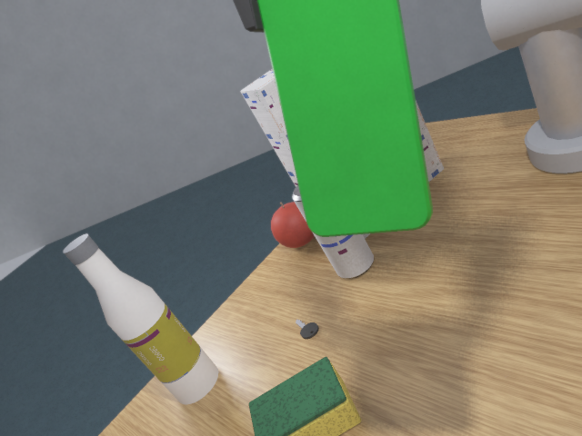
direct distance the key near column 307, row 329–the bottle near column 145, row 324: 0.19m.
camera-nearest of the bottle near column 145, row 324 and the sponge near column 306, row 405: The sponge.
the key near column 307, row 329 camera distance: 0.59m.
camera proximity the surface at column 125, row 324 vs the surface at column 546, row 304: The surface at column 546, row 304.
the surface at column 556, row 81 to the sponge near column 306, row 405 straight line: 0.44m.
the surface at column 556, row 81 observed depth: 0.55m.
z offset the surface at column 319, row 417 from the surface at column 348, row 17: 0.20m.
